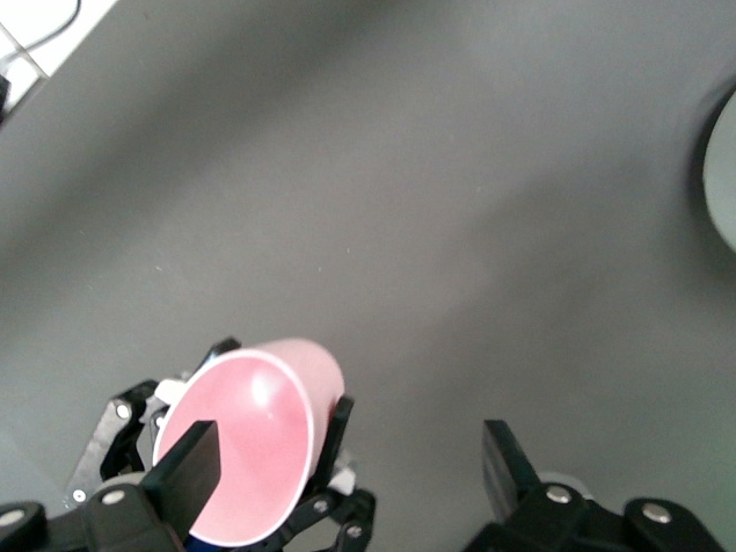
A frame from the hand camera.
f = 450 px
Input: What's the range from the camera to the point at (x=60, y=295) (inches)? A rough figure will do.
Output: 23
Input: 40 in: is the point at (x=256, y=157) farther than that from the camera? True or false?
Output: False.
Input: What is the distance between the camera and the point at (x=583, y=351) (inches)? A rough figure will do.
Output: 21
Input: Give the 3D distance separating the point at (x=612, y=238) and the point at (x=322, y=413). Measure in inches. A rough figure will do.
Output: 16
Input: Is the point at (x=612, y=238) nearer to the camera than the point at (x=322, y=413), or the other way round?
Output: point at (x=322, y=413)
Input: I wonder if the point at (x=432, y=306) is further away from the camera than the point at (x=24, y=331). True or false?
Output: False.
